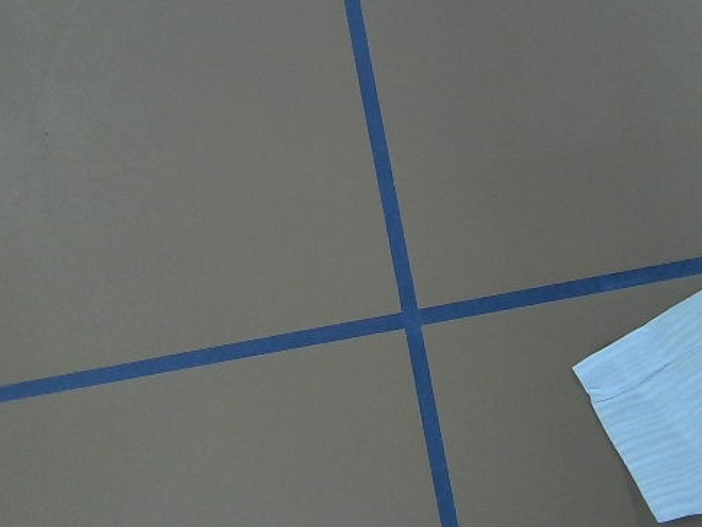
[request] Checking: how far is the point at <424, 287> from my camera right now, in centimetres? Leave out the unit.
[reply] 40.8
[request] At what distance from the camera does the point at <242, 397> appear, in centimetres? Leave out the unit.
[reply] 41.6
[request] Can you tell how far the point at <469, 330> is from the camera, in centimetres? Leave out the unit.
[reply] 40.3
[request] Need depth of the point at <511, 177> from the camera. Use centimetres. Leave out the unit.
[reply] 40.6
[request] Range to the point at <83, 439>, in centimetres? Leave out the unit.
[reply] 42.6
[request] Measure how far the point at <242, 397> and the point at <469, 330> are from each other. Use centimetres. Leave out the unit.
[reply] 14.4
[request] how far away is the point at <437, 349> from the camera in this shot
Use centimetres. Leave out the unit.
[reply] 40.4
